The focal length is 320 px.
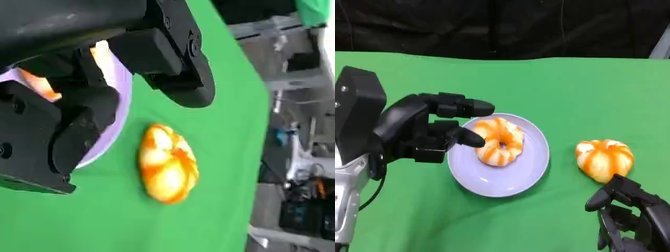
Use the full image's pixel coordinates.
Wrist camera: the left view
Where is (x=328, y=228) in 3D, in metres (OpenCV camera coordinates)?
(1.254, 0.803, 2.611)

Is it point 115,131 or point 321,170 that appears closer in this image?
point 115,131

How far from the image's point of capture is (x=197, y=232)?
0.528m

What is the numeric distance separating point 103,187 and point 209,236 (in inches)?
9.81

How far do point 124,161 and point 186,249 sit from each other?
19.0 cm

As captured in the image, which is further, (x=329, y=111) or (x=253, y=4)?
(x=329, y=111)

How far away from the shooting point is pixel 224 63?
624 mm

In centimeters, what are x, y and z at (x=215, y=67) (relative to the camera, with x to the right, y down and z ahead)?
(8.7, -10.9, 59.6)

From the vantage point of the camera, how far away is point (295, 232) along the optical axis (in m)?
2.643

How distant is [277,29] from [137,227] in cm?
82.7

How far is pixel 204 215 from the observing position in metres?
0.544

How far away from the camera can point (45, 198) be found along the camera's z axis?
1.066ft

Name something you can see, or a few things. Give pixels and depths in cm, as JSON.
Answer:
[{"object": "loose bread", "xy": [166, 162], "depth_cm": 41.4}]

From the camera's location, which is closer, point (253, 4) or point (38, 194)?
point (38, 194)

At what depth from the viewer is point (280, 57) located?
9.616 ft

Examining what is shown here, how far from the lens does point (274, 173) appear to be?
57.02 inches

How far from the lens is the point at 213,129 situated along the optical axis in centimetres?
58.0

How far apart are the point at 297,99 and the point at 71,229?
3.128m
